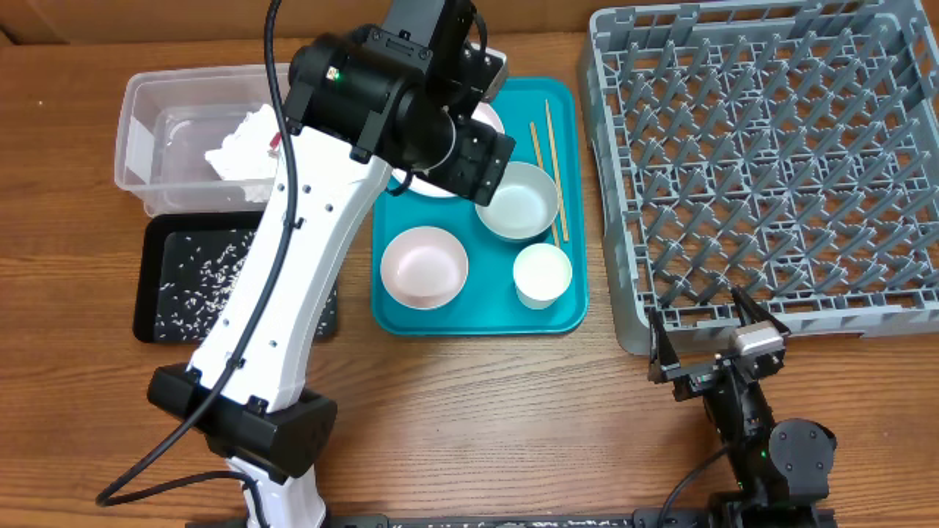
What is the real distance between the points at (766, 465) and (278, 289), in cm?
45.7
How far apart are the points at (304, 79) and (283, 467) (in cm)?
25.1
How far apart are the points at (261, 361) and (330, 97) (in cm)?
16.9
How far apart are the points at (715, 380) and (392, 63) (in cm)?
46.3
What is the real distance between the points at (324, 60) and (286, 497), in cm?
36.0
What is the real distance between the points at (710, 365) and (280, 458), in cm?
44.4
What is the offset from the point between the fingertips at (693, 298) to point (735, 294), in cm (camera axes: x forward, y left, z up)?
0.0, -4.7, 0.5
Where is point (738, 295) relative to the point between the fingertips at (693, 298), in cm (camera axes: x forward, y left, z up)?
-0.7, -4.8, 0.4
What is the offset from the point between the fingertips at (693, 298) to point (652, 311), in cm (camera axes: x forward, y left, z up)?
-0.9, 4.8, -1.4
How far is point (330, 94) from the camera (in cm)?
41.4
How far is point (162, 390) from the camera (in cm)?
42.1
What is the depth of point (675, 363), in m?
0.686
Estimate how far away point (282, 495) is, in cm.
54.8
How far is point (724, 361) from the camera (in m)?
0.681
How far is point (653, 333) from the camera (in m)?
0.739
